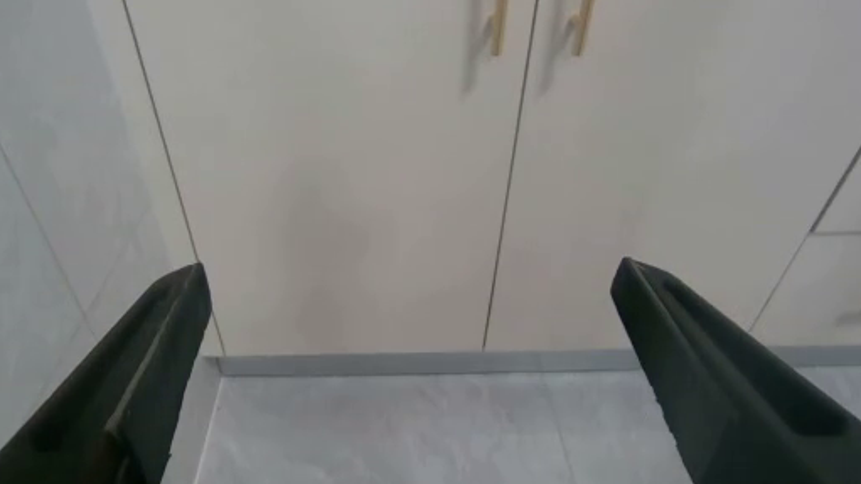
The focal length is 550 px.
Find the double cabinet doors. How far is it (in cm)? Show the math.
Pixel: (341, 164)
Opposite edges: (177, 175), (841, 175)
Size in pixels = 841 − 177 = 664 px
Actual size ≈ 79.9 cm
Distance = focal length × actual size ÷ size in pixels = 550 × 79.9 ÷ 664 = 66.2 cm
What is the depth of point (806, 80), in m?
0.579
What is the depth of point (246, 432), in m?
0.866
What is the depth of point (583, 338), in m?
0.832
